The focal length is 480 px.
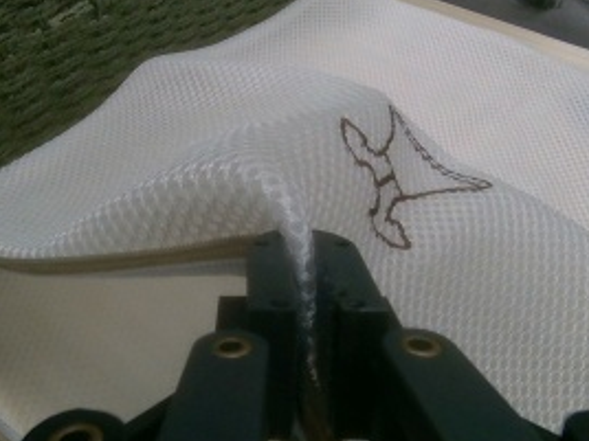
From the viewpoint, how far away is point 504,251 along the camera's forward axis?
0.170 m

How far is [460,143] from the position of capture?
1.017 feet

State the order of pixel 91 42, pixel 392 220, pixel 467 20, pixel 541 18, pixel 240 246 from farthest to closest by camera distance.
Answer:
pixel 541 18, pixel 467 20, pixel 91 42, pixel 392 220, pixel 240 246

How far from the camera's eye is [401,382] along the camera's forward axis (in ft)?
0.207

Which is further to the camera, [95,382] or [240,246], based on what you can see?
[95,382]

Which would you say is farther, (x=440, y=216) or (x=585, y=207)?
(x=585, y=207)

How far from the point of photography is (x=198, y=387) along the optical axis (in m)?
0.060

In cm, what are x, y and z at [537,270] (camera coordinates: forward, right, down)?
(16.8, 8.2, 1.7)

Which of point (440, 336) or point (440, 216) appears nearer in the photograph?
point (440, 336)

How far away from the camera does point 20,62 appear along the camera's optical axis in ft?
0.800

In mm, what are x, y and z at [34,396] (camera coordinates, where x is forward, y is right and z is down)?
(181, -105, 71)

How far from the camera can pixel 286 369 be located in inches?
2.98

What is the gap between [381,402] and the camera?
0.234 feet

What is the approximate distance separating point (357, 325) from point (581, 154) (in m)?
0.290

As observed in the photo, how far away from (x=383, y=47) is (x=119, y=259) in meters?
0.311

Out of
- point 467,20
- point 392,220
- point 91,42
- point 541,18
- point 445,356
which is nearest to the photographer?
point 445,356

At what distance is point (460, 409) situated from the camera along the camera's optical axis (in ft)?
0.189

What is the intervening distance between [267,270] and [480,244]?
4.26 inches

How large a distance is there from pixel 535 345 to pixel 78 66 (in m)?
0.266

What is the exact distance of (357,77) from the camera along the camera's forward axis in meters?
0.347

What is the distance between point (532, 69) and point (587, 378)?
0.271 m

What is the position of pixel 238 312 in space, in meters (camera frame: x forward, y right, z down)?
(0.079, -0.010, 0.016)
